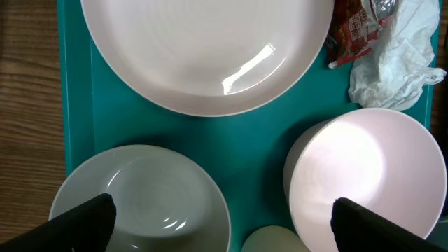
1. Sideways distance, fingertips to the teal tray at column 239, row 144? [m]
Right: 0.013 m.
2. Which one is closer to the fingertips here, the soft napkin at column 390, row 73 or the white plate at column 211, row 56?
The white plate.
3. What's the depth of the teal tray in this frame? [m]
0.197 m.
